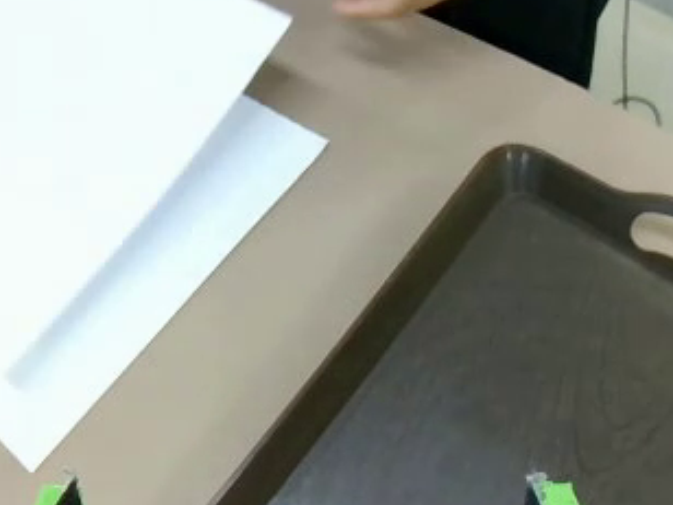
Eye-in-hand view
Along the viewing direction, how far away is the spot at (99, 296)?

~50.5 cm

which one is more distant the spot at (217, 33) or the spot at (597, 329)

The spot at (217, 33)

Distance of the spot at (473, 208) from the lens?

~48.6 cm

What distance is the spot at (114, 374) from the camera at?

~47.7 cm

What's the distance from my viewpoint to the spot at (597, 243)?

~47.8 cm

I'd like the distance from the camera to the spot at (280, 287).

~49.4 cm

